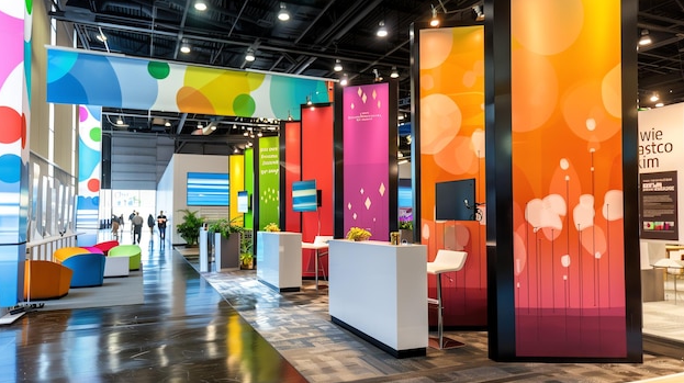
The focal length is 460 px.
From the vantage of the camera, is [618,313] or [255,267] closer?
[618,313]

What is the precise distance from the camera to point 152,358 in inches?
156

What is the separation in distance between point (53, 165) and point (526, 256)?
8710 mm

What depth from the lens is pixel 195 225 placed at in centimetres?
1704

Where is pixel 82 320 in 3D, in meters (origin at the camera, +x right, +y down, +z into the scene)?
(-3.10, 1.55, 5.43)

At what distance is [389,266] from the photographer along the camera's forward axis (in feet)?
13.3

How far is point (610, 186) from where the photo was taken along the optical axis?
3897 mm

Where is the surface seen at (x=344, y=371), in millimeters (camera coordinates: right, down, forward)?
(17, 1427, 3607)

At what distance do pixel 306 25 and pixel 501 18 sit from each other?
6.90 metres

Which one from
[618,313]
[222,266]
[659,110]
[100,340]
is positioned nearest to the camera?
[618,313]

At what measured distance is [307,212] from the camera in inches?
364

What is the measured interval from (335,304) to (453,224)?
1640 mm

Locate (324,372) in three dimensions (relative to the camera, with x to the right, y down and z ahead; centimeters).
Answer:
(-14, 143, 359)

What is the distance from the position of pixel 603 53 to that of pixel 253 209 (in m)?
9.69

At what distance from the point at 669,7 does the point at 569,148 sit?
23.2ft

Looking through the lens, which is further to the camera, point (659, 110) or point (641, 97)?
point (641, 97)

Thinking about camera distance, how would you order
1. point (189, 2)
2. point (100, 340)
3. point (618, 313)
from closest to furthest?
point (618, 313) → point (100, 340) → point (189, 2)

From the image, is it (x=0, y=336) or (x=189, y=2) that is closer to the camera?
(x=0, y=336)

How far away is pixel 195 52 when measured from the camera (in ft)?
39.8

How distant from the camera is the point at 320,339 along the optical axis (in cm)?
459

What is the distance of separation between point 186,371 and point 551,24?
425 centimetres

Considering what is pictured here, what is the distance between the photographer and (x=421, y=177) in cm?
511

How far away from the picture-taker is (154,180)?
25.6 m
